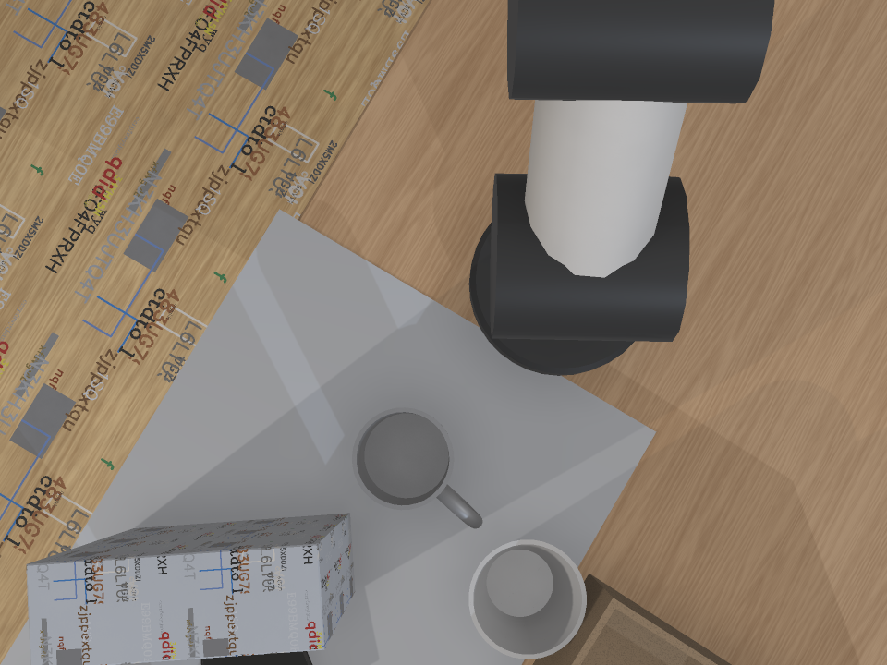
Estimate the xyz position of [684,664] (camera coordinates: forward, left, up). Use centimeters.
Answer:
(84.2, -17.1, -23.6)

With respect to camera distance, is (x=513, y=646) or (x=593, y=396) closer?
(x=513, y=646)

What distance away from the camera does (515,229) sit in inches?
26.31

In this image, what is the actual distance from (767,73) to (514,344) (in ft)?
0.927

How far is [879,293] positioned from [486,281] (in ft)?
0.956

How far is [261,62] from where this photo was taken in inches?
66.95

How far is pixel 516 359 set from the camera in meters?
0.830

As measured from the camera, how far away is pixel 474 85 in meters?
0.879

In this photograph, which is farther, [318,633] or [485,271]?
[485,271]

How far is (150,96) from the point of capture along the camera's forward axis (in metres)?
1.696

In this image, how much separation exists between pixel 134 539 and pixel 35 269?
40.55 inches

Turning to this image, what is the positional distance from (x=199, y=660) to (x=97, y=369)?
89.7 cm

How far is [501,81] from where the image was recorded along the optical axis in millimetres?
879

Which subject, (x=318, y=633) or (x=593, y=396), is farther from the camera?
(x=593, y=396)

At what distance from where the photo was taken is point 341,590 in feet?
2.446

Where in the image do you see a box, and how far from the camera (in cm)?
(192, 592), 63.1 cm

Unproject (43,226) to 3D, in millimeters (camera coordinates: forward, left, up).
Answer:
(1682, 568, 150)

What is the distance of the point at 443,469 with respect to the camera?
33.53 inches
